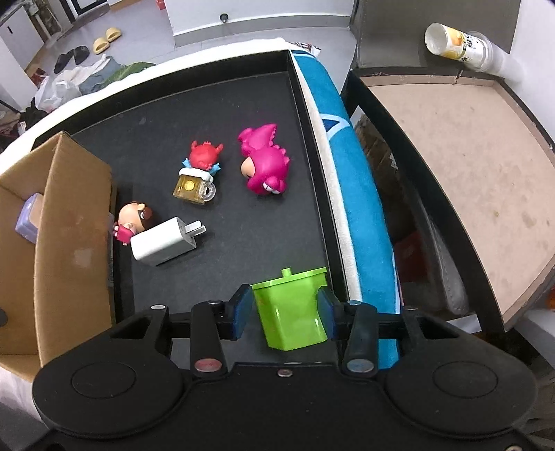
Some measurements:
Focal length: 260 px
How far is it from pixel <255, 38> over to pixel <292, 65> (millimetres)?
1091 mm
How far is it from pixel <363, 172> over to pixel <144, 59> (millimetres)?
1385 mm
How far is it from pixel <258, 352> over to pixel <213, 178> (millimetres)?
166 mm
